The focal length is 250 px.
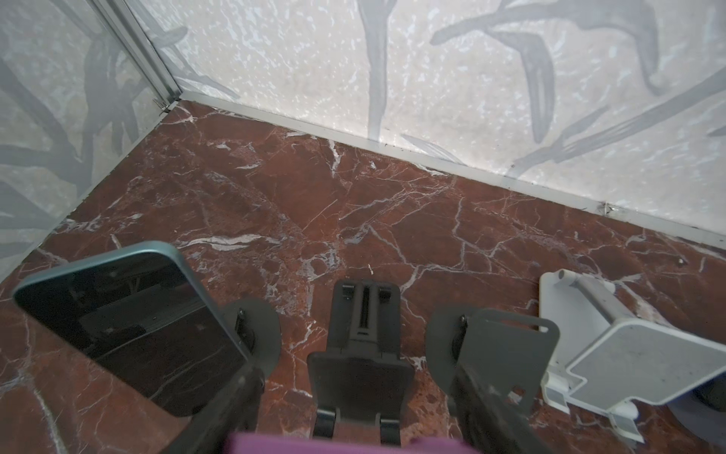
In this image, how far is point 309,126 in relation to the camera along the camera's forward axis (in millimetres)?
402

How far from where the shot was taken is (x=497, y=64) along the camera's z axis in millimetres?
264

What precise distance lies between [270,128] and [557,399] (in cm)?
44.6

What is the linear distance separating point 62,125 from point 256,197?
30.9 cm

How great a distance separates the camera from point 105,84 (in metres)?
0.398

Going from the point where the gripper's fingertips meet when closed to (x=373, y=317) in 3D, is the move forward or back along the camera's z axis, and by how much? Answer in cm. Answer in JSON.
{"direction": "forward", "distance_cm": 11.3}

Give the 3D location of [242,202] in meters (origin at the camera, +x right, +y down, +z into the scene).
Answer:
(-0.145, -0.032, 0.335)

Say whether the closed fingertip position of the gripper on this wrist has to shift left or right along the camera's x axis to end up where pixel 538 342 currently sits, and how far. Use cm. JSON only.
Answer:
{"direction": "right", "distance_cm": 12.6}

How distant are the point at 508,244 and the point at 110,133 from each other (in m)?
0.617

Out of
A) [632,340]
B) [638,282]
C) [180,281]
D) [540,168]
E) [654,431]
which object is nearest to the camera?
[180,281]

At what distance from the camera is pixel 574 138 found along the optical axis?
0.291 metres

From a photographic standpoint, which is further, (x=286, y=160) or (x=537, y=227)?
(x=286, y=160)

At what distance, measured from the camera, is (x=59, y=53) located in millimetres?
344

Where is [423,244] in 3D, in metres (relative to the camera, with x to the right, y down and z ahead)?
(0.082, 0.017, 0.298)

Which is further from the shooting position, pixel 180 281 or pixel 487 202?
pixel 487 202

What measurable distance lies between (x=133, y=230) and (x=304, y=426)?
30.0cm

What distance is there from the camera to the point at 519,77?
10.45 inches

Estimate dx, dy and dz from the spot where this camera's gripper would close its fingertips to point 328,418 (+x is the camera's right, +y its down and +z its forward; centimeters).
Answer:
(-1.9, 9.4, 11.4)

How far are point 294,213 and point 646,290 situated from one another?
0.392 meters

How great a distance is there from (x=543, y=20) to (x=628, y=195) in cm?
23.8

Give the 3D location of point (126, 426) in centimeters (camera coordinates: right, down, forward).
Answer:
(-20.5, 16.7, 23.0)

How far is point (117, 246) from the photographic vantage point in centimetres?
31.3

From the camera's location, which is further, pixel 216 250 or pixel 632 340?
pixel 216 250

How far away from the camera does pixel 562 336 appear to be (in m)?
0.241

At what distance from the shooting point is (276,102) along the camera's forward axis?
0.420m

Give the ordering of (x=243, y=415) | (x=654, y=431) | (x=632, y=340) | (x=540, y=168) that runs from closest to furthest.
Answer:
(x=243, y=415), (x=632, y=340), (x=654, y=431), (x=540, y=168)

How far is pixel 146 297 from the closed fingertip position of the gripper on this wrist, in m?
0.116
